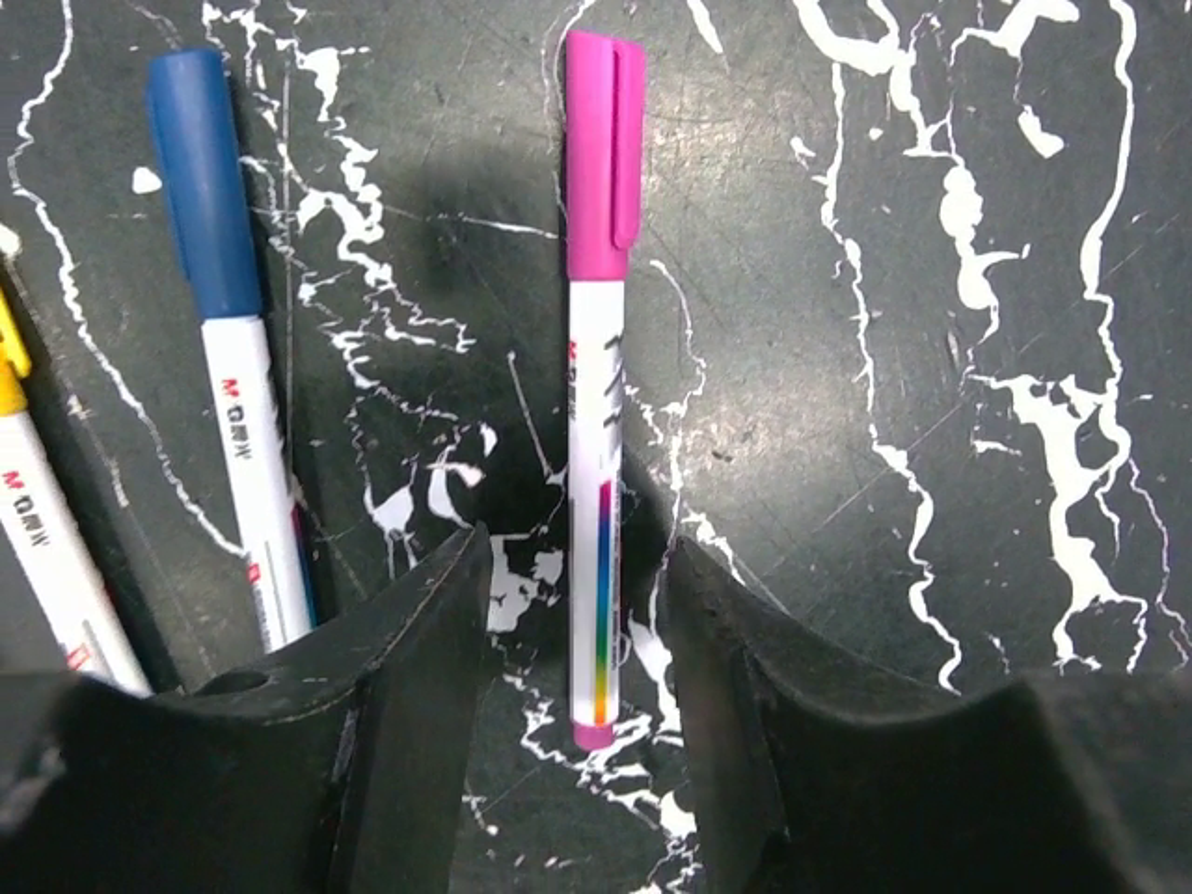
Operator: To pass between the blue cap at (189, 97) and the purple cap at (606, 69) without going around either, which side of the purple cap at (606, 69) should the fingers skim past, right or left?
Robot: left
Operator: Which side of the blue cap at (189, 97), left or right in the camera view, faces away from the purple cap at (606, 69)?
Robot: left
